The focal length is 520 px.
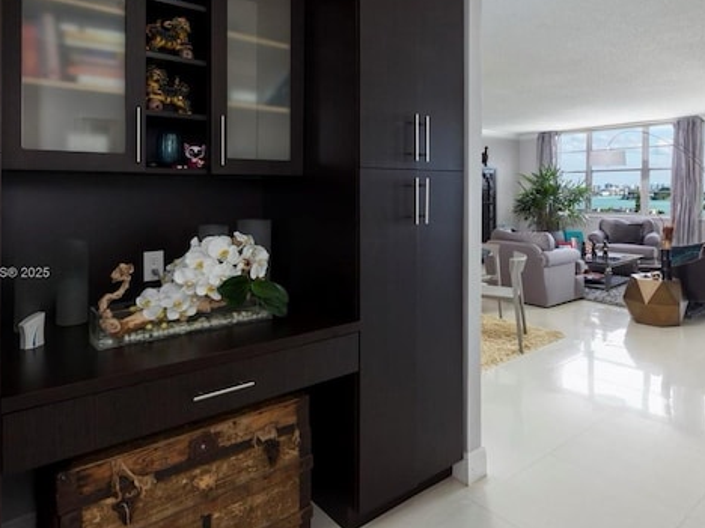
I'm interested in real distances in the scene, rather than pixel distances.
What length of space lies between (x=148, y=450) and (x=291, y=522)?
0.63 m

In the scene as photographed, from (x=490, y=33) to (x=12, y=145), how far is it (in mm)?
3532

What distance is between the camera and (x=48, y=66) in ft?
4.82

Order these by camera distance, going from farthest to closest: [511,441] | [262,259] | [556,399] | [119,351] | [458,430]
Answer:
[556,399], [511,441], [458,430], [262,259], [119,351]

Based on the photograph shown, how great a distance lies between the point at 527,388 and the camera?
3509 millimetres

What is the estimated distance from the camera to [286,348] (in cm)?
167

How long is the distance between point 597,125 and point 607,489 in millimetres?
8862

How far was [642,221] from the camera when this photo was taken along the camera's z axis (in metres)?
9.09

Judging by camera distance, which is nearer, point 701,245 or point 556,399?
point 556,399

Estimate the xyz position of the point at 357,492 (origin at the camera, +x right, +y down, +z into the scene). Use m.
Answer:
(0.02, 0.84, 1.90)

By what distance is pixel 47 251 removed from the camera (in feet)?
5.74

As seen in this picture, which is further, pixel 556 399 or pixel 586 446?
pixel 556 399

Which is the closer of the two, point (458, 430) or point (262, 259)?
point (262, 259)

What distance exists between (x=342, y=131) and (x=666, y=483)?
2077 mm

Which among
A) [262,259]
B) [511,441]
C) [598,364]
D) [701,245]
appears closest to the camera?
[262,259]

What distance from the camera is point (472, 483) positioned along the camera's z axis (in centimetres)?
229

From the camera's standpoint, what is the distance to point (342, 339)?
1.82m

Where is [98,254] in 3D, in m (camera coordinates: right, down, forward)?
(-0.93, -0.03, 1.87)

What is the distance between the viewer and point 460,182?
2.22 m

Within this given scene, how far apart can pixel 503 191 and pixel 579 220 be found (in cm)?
164

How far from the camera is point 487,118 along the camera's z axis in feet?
28.4

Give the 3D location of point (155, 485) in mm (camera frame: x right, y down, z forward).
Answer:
(-564, 635, 1466)

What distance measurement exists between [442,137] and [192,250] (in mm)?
1087
